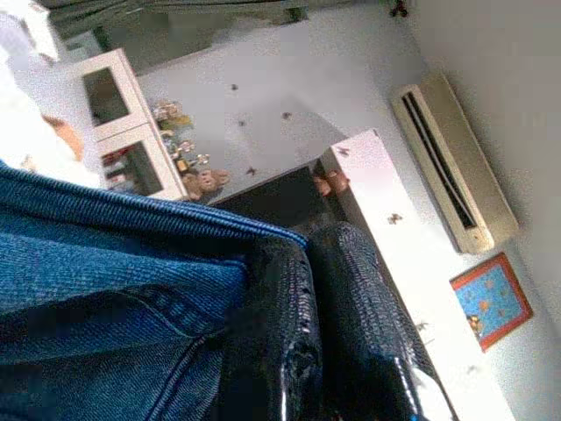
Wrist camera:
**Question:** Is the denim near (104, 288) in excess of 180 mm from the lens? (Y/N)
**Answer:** N

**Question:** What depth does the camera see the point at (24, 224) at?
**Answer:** about 89 mm

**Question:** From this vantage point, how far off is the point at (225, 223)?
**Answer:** about 89 mm

